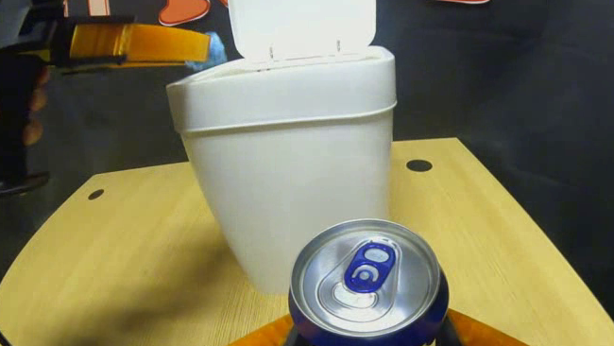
Which has the larger depth value, the spot at (353, 299) or the spot at (149, 195)?
the spot at (149, 195)
Distance from camera to the spot at (247, 112): does it exceed 500 millimetres? Reply YES or NO.
NO
The spot at (571, 68) — depth, in millimeters?
478 millimetres
How far are the spot at (353, 299) and the spot at (473, 38) from each other, in millimeters?
635 millimetres
What's the distance to the spot at (230, 147) from the camera position, in millimeters?
220 millimetres
How far away does the spot at (473, 38) sit from the point where this was shot, in millimeters?
499 millimetres
Let me know whether the spot at (203, 26) is farther from the camera than 300 millimetres. Reply YES or NO.
YES
how far apart the spot at (571, 68) and the spot at (149, 195)
(Unit: millimeters)
1015 millimetres
